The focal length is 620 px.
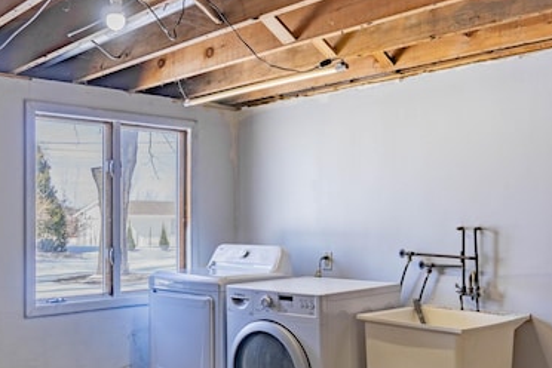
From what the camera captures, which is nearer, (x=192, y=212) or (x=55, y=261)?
(x=55, y=261)

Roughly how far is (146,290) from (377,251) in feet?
5.05

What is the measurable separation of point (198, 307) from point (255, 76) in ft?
4.55

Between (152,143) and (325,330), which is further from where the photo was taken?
(152,143)

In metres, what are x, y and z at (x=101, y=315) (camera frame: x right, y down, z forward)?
(-1.10, 0.82, 3.79)

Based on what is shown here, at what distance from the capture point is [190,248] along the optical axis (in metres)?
4.37

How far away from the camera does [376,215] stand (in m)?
3.87

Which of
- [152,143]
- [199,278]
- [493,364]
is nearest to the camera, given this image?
[493,364]

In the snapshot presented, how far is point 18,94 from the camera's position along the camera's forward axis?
352 centimetres

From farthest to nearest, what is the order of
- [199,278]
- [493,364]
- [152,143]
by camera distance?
[152,143] → [199,278] → [493,364]

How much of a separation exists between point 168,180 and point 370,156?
1.41 metres

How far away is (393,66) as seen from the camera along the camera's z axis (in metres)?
3.59

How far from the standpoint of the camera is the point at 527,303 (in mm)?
3243

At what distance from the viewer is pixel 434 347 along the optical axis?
9.30ft

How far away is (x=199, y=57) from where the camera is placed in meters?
3.46

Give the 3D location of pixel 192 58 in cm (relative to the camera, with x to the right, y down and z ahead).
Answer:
(-47, -70, 351)

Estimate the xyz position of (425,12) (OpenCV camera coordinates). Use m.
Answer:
(0.68, -0.79, 3.03)

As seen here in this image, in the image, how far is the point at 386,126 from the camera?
152 inches

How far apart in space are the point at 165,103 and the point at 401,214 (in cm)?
174

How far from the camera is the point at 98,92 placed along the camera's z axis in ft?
12.7

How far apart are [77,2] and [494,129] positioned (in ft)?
7.19

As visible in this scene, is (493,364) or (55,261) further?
(55,261)

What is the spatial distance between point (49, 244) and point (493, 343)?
98.9 inches
